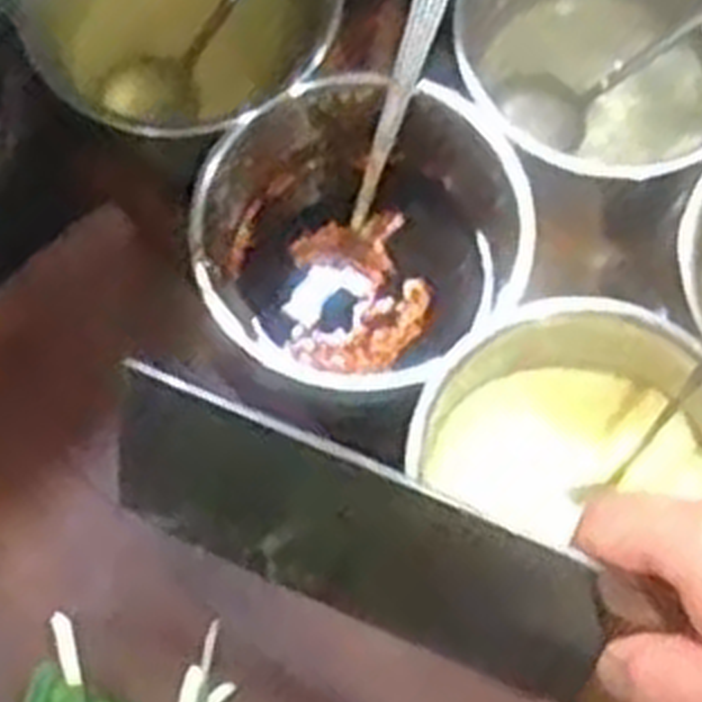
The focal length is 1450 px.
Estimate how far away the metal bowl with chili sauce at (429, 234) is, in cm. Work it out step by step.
Edge pixels: (188, 237), (536, 237)
Actual size ≈ 14.7 cm
Size in pixels = 536 - 188 = 348 px
Depth = focal length * actual size / size in pixels = 1450 * 14.7 / 348 = 61.2 cm
